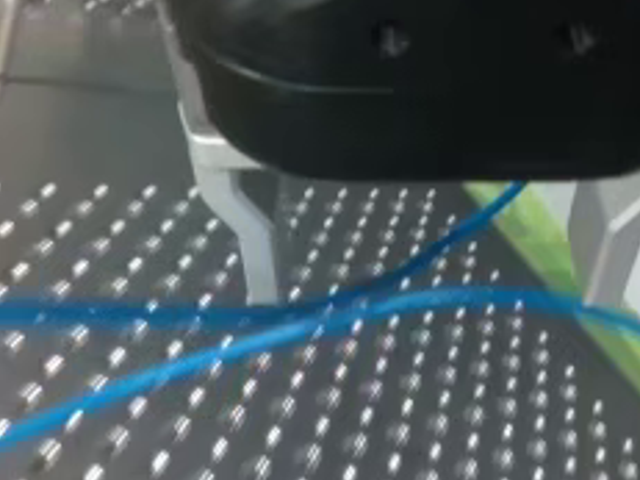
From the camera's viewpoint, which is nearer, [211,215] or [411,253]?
[211,215]

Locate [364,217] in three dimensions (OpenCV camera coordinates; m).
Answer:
(0.021, -0.010, 0.397)

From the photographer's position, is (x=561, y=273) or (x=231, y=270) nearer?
(x=231, y=270)

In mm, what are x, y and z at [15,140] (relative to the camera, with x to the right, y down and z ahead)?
(-118, -39, 336)

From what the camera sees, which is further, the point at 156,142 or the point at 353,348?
the point at 156,142

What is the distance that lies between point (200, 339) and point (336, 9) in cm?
23.2

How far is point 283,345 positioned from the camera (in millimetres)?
311

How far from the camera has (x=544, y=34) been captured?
7.7cm

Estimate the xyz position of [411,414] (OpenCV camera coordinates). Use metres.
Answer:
(0.034, 0.065, 0.311)

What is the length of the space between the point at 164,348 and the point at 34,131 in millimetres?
115

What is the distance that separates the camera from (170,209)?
1.126ft

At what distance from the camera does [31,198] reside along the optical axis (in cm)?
31.6

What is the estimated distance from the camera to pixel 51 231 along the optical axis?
0.307 metres

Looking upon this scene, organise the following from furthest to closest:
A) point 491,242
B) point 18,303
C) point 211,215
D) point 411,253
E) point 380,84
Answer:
point 491,242 > point 411,253 > point 211,215 > point 18,303 > point 380,84

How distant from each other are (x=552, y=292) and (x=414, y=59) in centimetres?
35.7

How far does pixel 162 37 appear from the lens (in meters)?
0.443

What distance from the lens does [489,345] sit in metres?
0.362

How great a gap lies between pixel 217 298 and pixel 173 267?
20 mm

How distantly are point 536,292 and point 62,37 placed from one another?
0.257 m

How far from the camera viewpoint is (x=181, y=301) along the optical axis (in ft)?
1.006

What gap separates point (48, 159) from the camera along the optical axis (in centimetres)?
33.6

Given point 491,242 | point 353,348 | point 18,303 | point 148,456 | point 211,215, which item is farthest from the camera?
point 491,242

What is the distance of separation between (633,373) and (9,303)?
279 mm
